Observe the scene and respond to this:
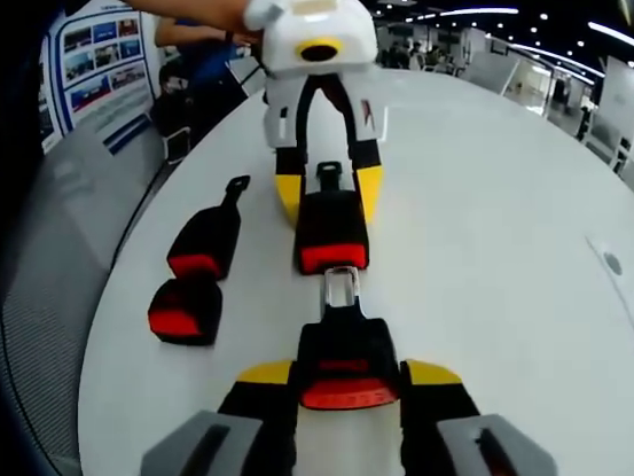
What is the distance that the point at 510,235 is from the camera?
0.575ft

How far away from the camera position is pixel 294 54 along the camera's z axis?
0.429 feet

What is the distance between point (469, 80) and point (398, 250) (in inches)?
63.80

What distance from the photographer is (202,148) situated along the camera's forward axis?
1.406 ft

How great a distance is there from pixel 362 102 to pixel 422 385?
0.596 feet

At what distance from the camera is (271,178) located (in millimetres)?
285

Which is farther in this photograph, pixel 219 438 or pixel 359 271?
pixel 359 271

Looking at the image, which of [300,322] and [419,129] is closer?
[300,322]

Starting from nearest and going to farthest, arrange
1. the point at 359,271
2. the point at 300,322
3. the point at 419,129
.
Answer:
the point at 300,322, the point at 359,271, the point at 419,129

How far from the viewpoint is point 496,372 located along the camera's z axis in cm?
10.1

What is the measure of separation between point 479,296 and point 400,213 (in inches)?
4.03

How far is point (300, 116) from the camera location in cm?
17.4

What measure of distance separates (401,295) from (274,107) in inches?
6.53

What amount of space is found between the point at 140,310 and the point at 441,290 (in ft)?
0.826

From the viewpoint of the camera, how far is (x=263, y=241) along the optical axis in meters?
0.208

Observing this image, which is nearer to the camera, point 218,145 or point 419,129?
point 419,129

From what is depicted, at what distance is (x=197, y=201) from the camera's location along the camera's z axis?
278 mm

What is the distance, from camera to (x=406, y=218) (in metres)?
0.206

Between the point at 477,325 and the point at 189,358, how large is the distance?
19.8cm

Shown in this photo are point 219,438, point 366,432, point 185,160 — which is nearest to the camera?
point 219,438

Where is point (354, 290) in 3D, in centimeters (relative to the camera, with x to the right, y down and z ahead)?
(2.3, 3.3, 14.7)

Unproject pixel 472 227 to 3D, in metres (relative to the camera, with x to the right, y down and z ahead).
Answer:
(0.141, -0.012, 0.189)

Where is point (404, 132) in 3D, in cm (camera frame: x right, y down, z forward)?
(13.9, -17.8, 35.6)
